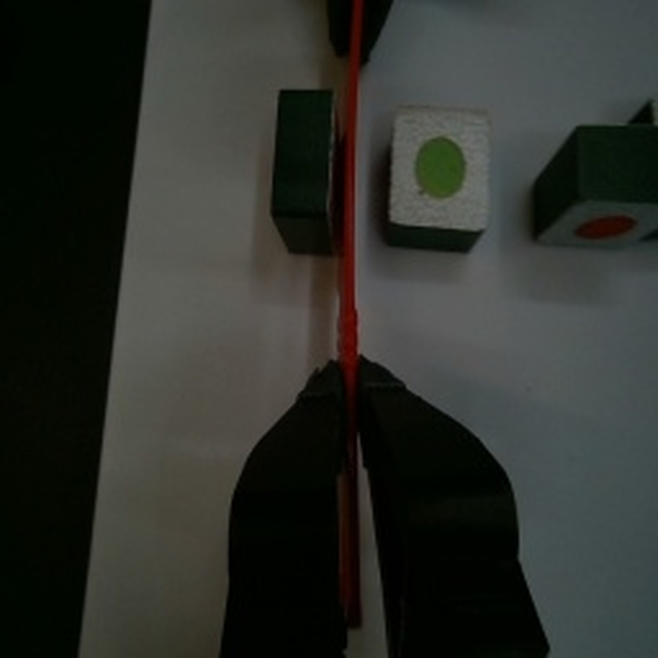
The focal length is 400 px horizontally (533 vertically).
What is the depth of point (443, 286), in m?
0.165
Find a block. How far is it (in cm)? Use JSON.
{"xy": [440, 158], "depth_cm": 14.1}
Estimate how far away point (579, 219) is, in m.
0.140
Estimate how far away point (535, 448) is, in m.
0.156
